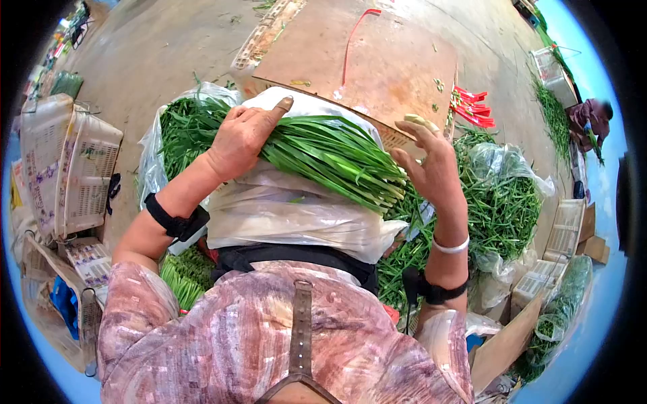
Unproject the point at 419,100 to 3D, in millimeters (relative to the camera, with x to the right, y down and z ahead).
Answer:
(236, -240, 392)

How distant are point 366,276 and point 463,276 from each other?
0.185 m

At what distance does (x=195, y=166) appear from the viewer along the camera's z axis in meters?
0.254

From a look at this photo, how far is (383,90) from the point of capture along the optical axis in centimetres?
39.1

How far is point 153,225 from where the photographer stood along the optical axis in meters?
0.225

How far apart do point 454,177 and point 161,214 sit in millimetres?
397

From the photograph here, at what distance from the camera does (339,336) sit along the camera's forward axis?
0.591 ft

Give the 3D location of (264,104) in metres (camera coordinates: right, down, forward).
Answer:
(-0.091, -0.170, 0.313)

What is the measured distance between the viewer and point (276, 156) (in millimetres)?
294

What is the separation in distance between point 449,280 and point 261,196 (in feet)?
1.106

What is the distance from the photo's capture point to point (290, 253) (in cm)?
34.5

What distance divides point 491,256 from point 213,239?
0.889 meters

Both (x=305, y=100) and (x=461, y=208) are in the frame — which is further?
(x=305, y=100)

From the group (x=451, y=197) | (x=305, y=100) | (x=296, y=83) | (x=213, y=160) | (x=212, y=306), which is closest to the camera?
(x=212, y=306)

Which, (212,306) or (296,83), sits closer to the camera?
(212,306)

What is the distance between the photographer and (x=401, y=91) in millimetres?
390

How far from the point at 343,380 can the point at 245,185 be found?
329mm

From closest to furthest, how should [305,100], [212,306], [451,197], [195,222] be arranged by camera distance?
[212,306], [451,197], [195,222], [305,100]

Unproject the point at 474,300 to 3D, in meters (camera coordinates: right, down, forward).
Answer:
(0.895, 0.547, 0.826)

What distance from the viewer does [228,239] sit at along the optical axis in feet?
1.164

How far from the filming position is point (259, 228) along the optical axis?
0.344m

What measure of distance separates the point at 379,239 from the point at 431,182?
196 mm

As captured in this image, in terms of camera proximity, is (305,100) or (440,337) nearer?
(440,337)
